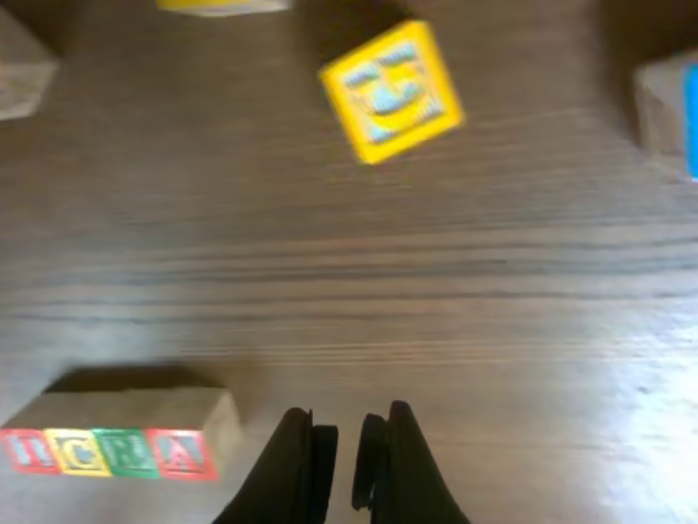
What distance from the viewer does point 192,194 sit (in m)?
0.193

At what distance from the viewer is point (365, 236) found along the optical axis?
0.615ft

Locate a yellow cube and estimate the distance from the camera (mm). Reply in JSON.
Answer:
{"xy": [391, 89], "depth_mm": 136}

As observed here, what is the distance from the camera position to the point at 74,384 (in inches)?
9.79

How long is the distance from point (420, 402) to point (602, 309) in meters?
0.083

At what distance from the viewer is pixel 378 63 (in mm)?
133

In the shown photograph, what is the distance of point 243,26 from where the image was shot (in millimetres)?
165

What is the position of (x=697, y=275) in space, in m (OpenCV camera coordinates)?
(0.121, 0.005, 0.172)

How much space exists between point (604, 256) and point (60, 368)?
10.47 inches

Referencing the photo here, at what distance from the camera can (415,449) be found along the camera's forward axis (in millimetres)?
76

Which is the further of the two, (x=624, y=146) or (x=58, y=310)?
(x=58, y=310)

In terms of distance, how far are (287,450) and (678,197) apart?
0.518 ft

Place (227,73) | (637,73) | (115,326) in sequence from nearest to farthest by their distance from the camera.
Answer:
(637,73)
(227,73)
(115,326)

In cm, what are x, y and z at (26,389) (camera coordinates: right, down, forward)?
(-18.6, 7.3, 25.8)

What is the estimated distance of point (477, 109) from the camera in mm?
163

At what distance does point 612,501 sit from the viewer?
0.710 feet

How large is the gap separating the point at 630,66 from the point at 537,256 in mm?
67
